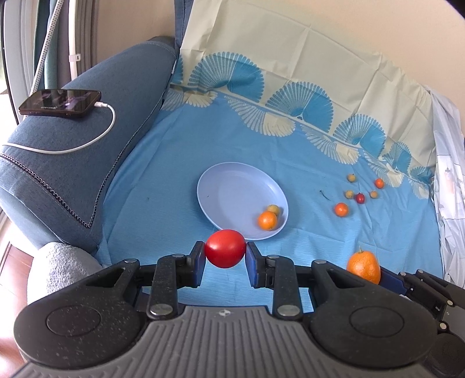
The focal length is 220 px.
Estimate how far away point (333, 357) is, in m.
0.038
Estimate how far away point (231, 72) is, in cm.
62.3
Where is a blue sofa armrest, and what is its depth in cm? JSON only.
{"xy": [73, 151], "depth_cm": 24.0}
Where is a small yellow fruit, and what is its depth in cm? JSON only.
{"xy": [274, 209], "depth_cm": 42.8}
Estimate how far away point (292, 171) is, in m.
0.559
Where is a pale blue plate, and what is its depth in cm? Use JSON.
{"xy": [232, 192], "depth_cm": 45.4}
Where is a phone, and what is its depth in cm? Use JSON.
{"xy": [60, 103], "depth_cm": 24.9}
